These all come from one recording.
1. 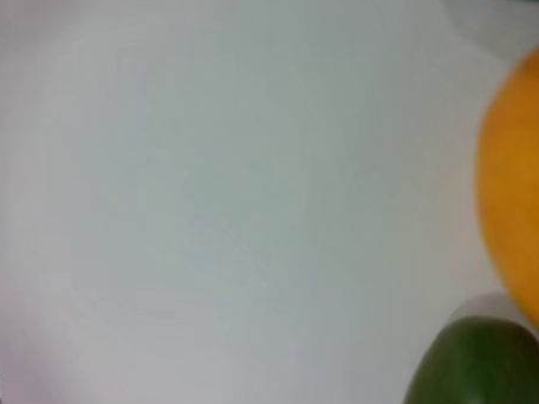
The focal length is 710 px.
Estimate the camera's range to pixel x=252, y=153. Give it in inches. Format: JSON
{"result_in": 8.5}
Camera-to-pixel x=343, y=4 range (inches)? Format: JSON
{"result_in": 8.4}
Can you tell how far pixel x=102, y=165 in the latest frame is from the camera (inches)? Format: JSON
{"result_in": 8.7}
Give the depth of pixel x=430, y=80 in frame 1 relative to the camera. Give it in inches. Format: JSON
{"result_in": 8.3}
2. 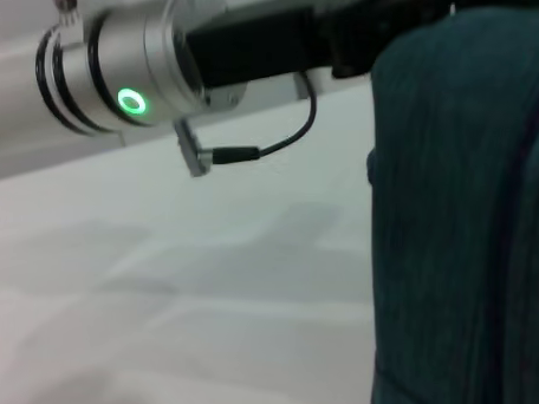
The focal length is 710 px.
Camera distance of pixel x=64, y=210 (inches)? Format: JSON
{"result_in": 23.2}
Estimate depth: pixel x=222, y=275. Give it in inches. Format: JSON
{"result_in": 17.8}
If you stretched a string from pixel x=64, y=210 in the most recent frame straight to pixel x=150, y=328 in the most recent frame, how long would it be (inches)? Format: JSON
{"result_in": 8.3}
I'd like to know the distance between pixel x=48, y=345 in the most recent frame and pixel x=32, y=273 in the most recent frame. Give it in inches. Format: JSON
{"result_in": 3.8}
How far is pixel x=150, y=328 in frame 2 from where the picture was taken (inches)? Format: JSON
{"result_in": 16.3}
